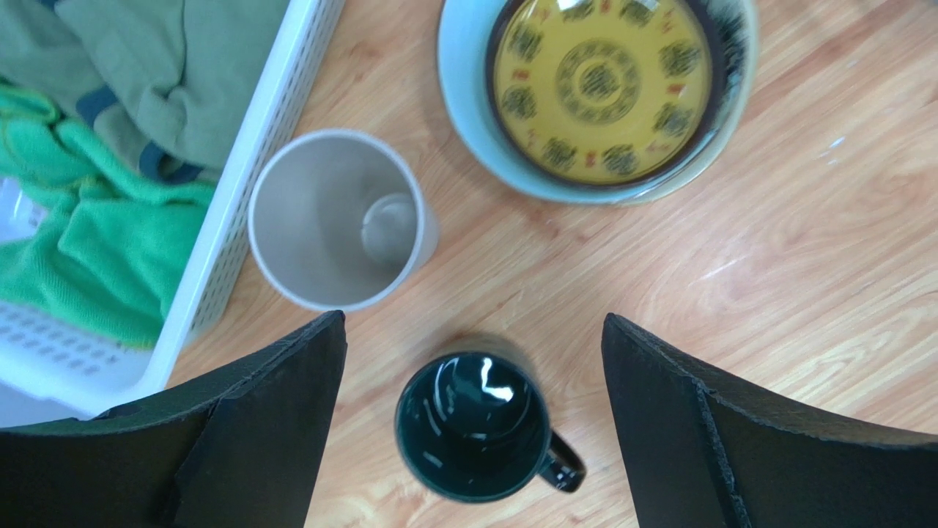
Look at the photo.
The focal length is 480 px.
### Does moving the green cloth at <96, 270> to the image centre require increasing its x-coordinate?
Yes

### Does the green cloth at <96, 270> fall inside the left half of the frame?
Yes

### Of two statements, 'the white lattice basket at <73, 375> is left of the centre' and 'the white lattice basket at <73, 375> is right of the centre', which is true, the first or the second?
The first

